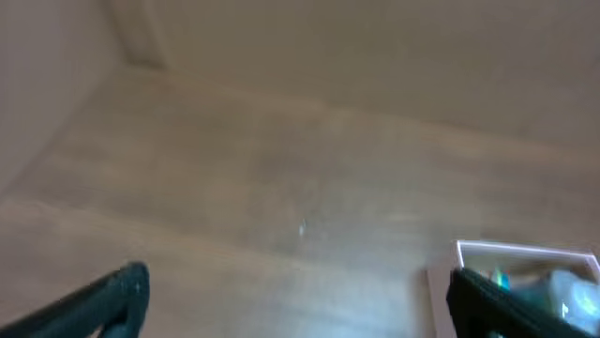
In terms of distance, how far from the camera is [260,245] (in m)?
0.478

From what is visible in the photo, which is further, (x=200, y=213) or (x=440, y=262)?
(x=200, y=213)

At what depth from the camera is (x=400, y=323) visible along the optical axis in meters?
0.429

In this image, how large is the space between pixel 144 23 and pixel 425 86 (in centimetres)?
59.9

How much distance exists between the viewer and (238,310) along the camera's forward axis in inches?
16.75

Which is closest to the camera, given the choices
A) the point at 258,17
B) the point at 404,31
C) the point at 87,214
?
the point at 87,214

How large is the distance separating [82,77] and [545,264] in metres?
0.867

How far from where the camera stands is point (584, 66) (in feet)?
1.674

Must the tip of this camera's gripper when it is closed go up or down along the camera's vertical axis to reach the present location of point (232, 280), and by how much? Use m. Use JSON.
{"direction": "down", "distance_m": 0.128}

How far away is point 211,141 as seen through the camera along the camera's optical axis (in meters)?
0.583

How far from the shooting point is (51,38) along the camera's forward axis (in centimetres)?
51.7

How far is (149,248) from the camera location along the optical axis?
0.465m

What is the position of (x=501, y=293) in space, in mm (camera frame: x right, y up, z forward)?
(49, -30, 74)

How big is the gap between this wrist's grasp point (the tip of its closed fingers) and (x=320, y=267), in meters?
0.388

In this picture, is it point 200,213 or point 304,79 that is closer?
point 200,213

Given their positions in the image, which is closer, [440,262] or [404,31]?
[440,262]

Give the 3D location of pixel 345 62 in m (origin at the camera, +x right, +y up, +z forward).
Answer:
(0.087, 0.215, 0.608)

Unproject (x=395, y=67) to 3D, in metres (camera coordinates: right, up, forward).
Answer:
(0.182, 0.201, 0.592)

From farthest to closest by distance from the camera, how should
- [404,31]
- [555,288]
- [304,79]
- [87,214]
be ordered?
[304,79] → [404,31] → [87,214] → [555,288]

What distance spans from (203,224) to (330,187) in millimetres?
223

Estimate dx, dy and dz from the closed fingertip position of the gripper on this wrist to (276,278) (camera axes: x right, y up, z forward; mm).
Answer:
(-37, -127, 357)

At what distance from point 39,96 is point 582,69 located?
94.0 cm

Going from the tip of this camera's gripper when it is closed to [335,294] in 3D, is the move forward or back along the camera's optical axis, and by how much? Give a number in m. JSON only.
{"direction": "forward", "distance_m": 0.350}

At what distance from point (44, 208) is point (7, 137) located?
13.2 centimetres

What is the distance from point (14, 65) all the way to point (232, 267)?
1.527 ft

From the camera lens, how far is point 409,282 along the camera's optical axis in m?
0.461

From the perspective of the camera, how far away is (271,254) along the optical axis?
18.57 inches
